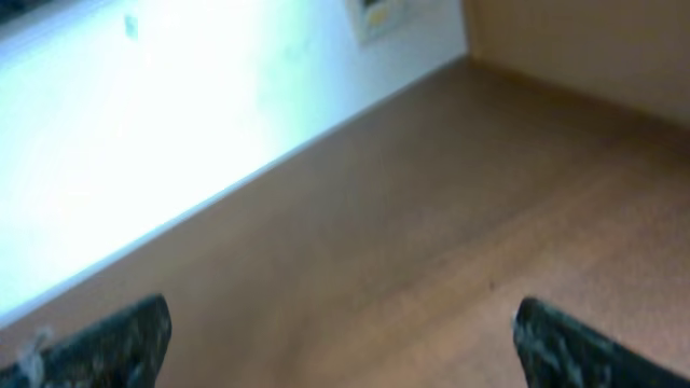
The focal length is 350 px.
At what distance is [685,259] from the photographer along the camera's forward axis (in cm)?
34.8

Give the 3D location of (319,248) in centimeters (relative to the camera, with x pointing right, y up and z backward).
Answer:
(-3.3, -8.3, -52.3)

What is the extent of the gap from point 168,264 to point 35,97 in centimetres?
33.0

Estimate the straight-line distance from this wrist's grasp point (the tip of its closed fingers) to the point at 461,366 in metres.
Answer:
0.318

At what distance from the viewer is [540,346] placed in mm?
83

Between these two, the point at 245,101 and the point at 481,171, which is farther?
the point at 245,101

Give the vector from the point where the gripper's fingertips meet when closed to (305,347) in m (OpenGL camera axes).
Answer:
(-0.044, -0.154, -0.329)

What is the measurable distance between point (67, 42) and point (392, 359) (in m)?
0.631

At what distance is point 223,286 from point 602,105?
63.7 cm

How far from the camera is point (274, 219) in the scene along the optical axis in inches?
23.64

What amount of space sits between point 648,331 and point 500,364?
0.439ft

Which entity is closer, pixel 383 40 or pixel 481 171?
pixel 481 171

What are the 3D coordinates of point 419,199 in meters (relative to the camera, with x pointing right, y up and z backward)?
(0.116, -0.011, -0.520)

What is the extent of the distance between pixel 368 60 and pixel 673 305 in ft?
2.092

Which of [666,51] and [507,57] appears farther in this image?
[507,57]

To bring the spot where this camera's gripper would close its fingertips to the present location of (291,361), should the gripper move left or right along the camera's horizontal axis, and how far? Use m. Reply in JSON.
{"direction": "left", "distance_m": 0.060}

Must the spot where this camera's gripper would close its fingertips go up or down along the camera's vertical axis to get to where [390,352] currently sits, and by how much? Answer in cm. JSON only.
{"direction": "down", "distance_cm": 14.3}

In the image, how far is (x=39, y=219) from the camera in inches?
24.18

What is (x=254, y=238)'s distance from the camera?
0.586m

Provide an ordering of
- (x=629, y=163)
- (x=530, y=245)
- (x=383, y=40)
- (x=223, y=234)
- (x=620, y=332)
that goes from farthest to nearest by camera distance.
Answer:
(x=383, y=40) > (x=223, y=234) > (x=629, y=163) > (x=530, y=245) > (x=620, y=332)

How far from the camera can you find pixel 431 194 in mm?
519

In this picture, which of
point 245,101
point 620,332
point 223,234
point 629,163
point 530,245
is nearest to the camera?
point 620,332

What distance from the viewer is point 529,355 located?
0.288ft

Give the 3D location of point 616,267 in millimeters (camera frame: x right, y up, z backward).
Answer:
(289, -79, -364)

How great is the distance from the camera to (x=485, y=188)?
19.40 inches

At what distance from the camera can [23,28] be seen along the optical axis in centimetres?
48.8

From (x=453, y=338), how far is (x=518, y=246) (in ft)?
0.452
